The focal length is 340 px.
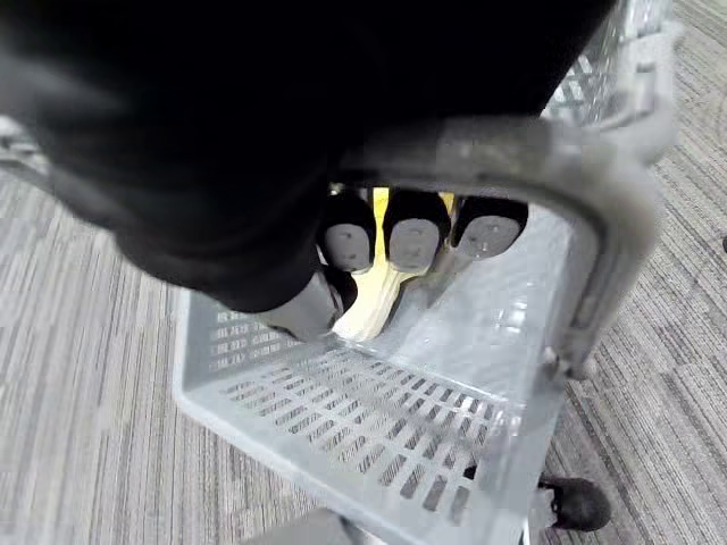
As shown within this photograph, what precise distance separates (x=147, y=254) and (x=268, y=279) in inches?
0.97

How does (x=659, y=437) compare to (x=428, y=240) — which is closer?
(x=428, y=240)

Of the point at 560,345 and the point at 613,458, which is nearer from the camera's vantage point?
the point at 560,345

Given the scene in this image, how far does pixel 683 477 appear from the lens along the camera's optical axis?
439 mm

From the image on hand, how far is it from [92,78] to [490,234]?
95 millimetres

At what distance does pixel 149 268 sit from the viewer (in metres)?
0.073

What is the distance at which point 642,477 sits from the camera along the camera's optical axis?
0.450 meters

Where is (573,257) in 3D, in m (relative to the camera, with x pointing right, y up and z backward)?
(0.047, 0.006, -0.073)

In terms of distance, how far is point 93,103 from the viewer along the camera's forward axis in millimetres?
44

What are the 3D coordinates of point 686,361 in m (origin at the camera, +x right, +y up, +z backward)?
(0.474, -0.108, -0.482)

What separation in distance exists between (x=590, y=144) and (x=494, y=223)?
4.2cm

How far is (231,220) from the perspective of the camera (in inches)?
2.42

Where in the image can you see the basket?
(340, 425)

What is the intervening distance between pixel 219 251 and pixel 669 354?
65.4cm

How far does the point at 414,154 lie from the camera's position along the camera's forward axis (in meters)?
0.064

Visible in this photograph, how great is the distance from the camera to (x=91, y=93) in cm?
4.3

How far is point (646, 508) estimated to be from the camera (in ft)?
1.430
